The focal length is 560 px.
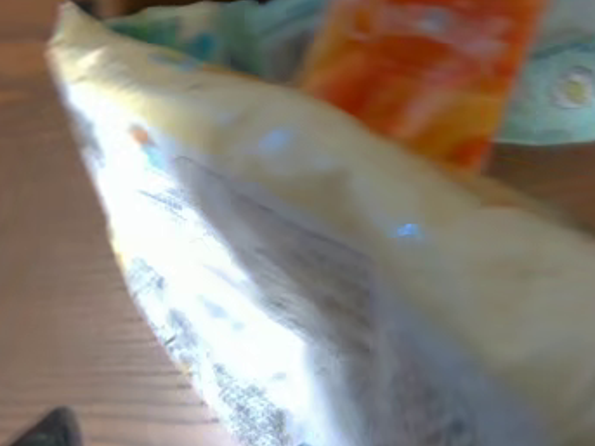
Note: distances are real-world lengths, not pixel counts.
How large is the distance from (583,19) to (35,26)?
210mm

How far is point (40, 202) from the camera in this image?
254 mm

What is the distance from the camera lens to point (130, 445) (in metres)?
0.28

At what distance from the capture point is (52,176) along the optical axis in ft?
0.82

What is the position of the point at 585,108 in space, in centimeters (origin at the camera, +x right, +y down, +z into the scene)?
(9.6, -3.8, 19.8)

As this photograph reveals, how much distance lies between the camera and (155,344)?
0.869 feet

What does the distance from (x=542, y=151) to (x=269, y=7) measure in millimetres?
118

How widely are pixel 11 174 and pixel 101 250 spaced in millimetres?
55

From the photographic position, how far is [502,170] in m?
0.23

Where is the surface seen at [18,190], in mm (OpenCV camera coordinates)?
(-131, -15, 254)

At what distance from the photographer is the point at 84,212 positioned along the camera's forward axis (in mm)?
253

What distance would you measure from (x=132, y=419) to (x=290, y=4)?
0.21 m

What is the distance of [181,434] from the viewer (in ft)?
0.91

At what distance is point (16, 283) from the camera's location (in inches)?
10.45

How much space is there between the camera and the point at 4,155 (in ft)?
0.82

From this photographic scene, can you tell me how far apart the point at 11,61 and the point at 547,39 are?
0.697 ft

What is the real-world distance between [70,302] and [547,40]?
0.23 meters

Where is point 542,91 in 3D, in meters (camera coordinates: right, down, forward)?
(0.081, -0.044, 0.196)
